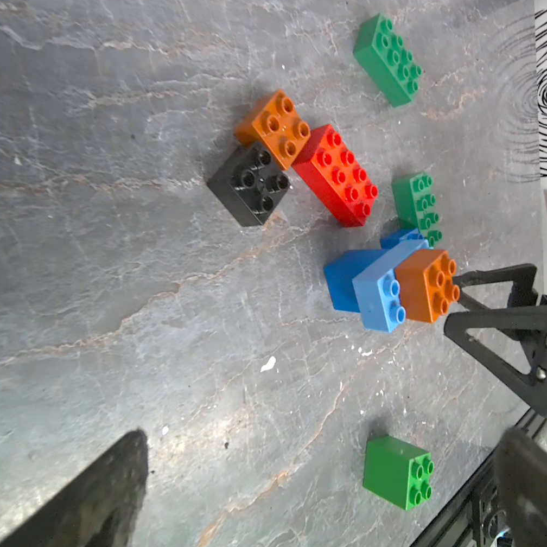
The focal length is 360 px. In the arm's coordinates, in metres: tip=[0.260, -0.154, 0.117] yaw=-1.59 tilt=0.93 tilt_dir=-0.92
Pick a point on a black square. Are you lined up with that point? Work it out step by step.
Black square: pixel (248, 182)
Going straight down, the gripper lands at: (148, 364)
Gap right in the image ≈ 0.040 m
Gap up in the image ≈ 0.083 m
Image right, in the arm's axes = (cos(yaw), sin(yaw)) = (cos(-1.59), sin(-1.59)) = (-0.019, -1.000)
Image up, in the arm's axes = (-sin(yaw), cos(yaw)) = (1.000, -0.019)
Move = gap right × image right + gap up × image up = 0.040 × (-0.019, -1.000) + 0.083 × (1.000, -0.019) = (0.082, -0.042) m
New position = tip + move = (0.260, -0.154) + (0.082, -0.042) = (0.342, -0.196) m
Length of the move = √(0.082² + (-0.042)²) = 0.092 m
Lined up (within 0.02 m)? 0.092 ≥ 0.02, so no
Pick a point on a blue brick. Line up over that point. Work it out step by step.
Blue brick: pixel (375, 284)
Going straight down, the gripper lands at: (148, 364)
Gap right in the image ≈ 0.101 m
Gap up in the image ≈ 0.033 m
Image right, in the arm's axes = (cos(yaw), sin(yaw)) = (cos(-1.59), sin(-1.59)) = (-0.019, -1.000)
Image up, in the arm's axes = (-sin(yaw), cos(yaw)) = (1.000, -0.019)
Move = gap right × image right + gap up × image up = 0.101 × (-0.019, -1.000) + 0.033 × (1.000, -0.019) = (0.031, -0.102) m
New position = tip + move = (0.260, -0.154) + (0.031, -0.102) = (0.291, -0.256) m
Length of the move = √(0.031² + (-0.102)²) = 0.107 m
Lined up before the move (within 0.02 m)? 0.107 ≥ 0.02, so no
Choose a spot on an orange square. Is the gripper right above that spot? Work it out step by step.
Orange square: pixel (274, 123)
Going straight down, the gripper lands at: (148, 364)
Gap right in the image ≈ 0.056 m
Gap up in the image ≈ 0.116 m
Image right, in the arm's axes = (cos(yaw), sin(yaw)) = (cos(-1.59), sin(-1.59)) = (-0.019, -1.000)
Image up, in the arm's axes = (-sin(yaw), cos(yaw)) = (1.000, -0.019)
Move = gap right × image right + gap up × image up = 0.056 × (-0.019, -1.000) + 0.116 × (1.000, -0.019) = (0.115, -0.058) m
New position = tip + move = (0.260, -0.154) + (0.115, -0.058) = (0.375, -0.212) m
Length of the move = √(0.115² + (-0.058)²) = 0.129 m
Lined up (within 0.02 m)? 0.129 ≥ 0.02, so no
